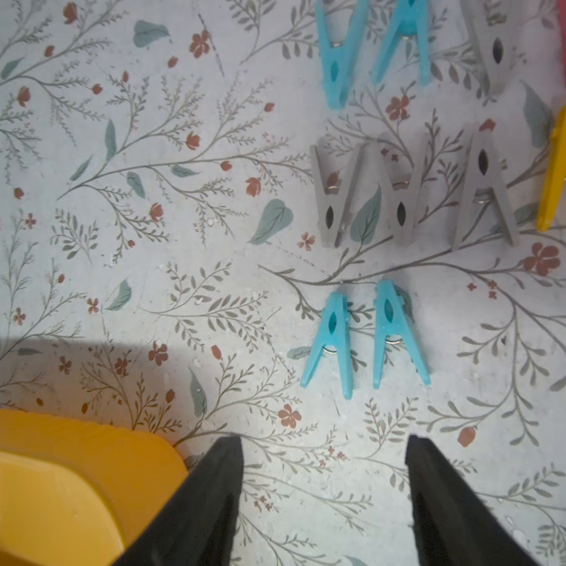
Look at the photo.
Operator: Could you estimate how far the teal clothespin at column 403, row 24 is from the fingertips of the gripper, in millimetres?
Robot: 196 millimetres.
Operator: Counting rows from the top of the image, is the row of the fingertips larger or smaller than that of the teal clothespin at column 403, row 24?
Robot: Larger.
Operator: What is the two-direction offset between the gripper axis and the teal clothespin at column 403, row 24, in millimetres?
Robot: Right: 41 millimetres and up: 125 millimetres.
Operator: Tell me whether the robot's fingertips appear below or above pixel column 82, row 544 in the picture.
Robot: Above.
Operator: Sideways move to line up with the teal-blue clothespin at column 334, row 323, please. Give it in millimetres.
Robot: Right: 5 millimetres.
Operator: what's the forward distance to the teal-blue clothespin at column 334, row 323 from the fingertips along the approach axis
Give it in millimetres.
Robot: 91 millimetres.
